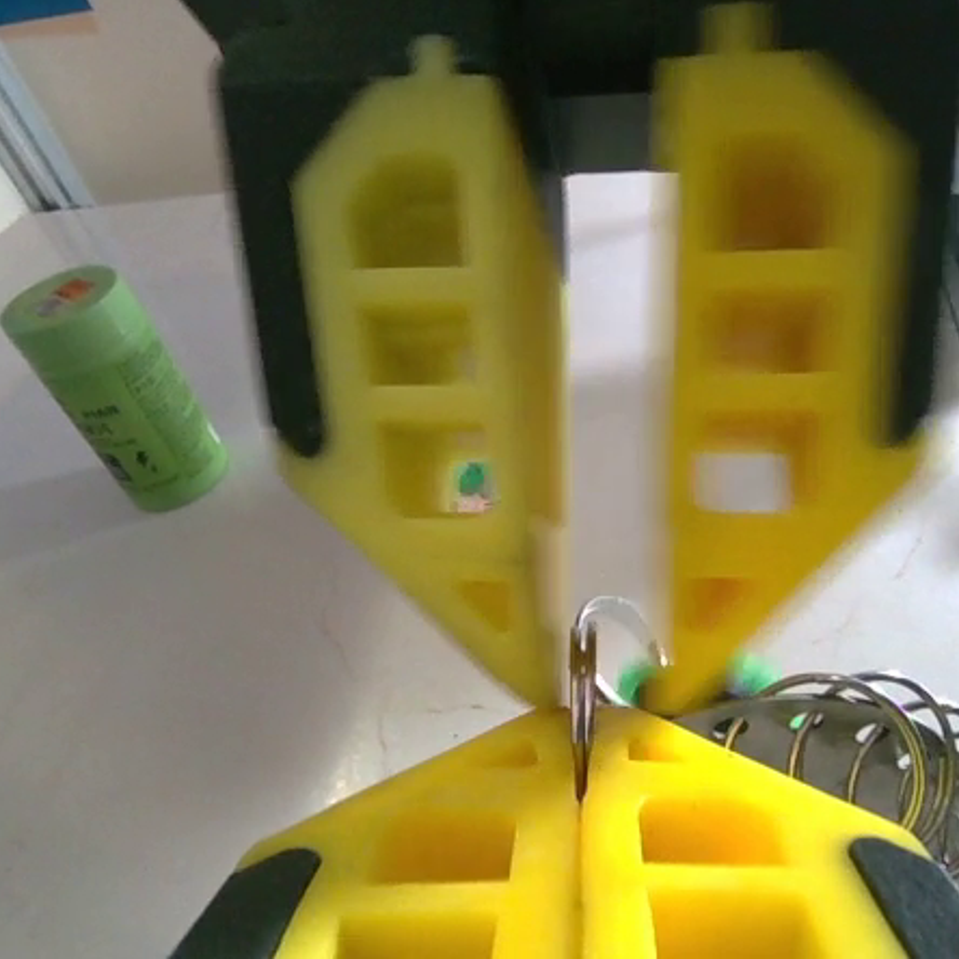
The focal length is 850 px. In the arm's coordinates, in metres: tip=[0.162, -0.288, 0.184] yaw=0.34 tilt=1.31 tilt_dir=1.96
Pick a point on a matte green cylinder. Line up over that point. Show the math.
Matte green cylinder: pixel (113, 387)
Going straight down, the gripper lands at: (585, 755)
Offset right in the picture ≈ -0.217 m
Offset up in the picture ≈ 0.236 m
Picture right, in the arm's axes = (cos(yaw), sin(yaw)) = (cos(0.34), sin(0.34)) = (0.943, 0.333)
Picture up, in the arm's axes = (-sin(yaw), cos(yaw)) = (-0.333, 0.943)
Move = offset right * picture right + offset up * picture up = -0.217 * (0.943, 0.333) + 0.236 * (-0.333, 0.943) = (-0.283, 0.150) m
Goal = tip + move = (0.162, -0.288) + (-0.283, 0.150) = (-0.121, -0.138) m
Length of the move = sqrt((-0.283)^2 + 0.150^2) = 0.320 m
Lined up to begin with (within 0.02 m)? 0.320 >= 0.02, so no
